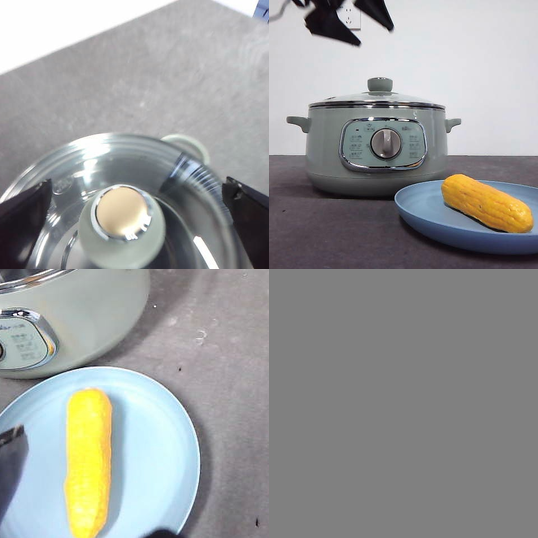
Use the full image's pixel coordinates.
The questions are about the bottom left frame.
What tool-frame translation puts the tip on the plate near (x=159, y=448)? Right 0.002 metres / down 0.122 metres / forward 0.171 metres
